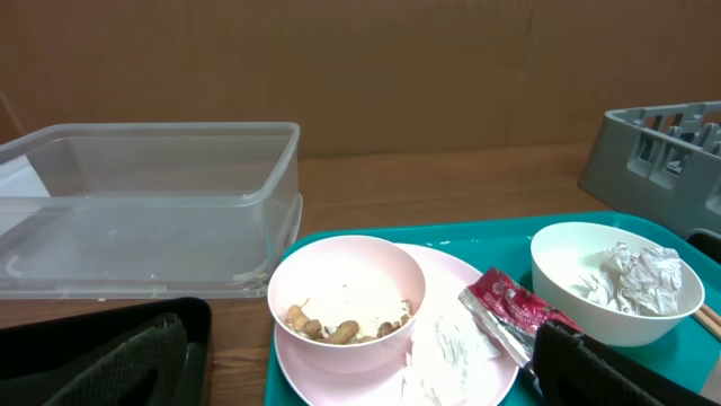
[request] On which side of the gripper does the wider pale plate at (323, 388) appear in the picture, right or left?
(A) right (B) left
[reply] B
[request] To get to the wider pale plate at (323, 388), does the bowl at (362, 261) need to travel up or down in the frame?
(A) down (B) up
[reply] A
[request] In the direction the gripper is pointing, would moving 7.9 cm take the fingertips beyond the wider pale plate at (323, 388)?
(A) Yes (B) No
[reply] B
